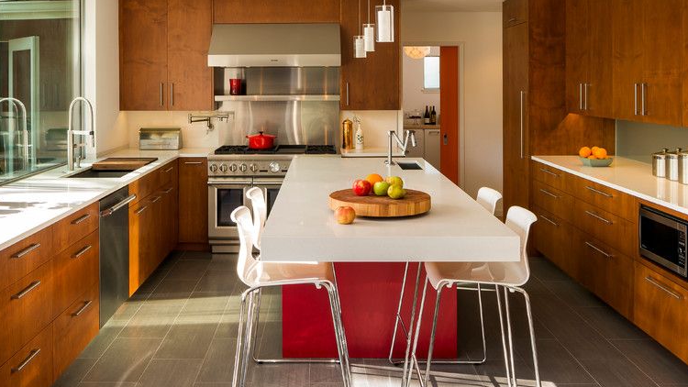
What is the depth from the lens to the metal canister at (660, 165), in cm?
543.4
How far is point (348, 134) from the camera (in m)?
7.812
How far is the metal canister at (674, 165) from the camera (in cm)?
522.3
